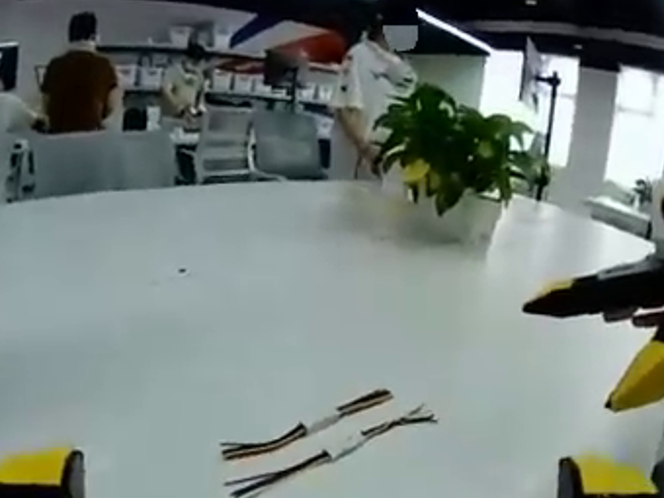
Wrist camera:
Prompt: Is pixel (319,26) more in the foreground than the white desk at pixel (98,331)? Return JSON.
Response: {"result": false}

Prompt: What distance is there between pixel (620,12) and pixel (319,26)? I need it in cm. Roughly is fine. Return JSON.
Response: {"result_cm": 437}

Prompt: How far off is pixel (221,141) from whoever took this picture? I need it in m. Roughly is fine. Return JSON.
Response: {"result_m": 3.03}

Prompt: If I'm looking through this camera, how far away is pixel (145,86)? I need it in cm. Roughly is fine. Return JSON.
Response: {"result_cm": 504}

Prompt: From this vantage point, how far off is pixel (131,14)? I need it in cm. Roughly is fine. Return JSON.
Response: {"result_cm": 463}

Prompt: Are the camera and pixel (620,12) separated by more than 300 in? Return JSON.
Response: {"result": false}

